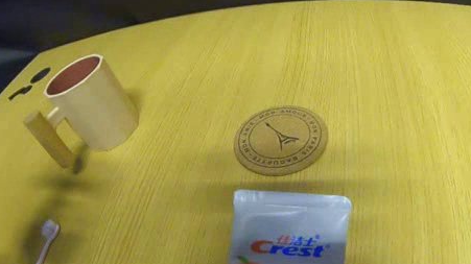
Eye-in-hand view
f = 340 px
> What's the minimum gripper opening that fits around the coaster in cm?
About 8.5 cm
> Find the distance between the coaster and the camera. In cm, please.
About 31.2 cm
> Judging from the image, how far is the coaster at x=282, y=140 from the cup at x=88, y=103 in cm?
About 20.4 cm
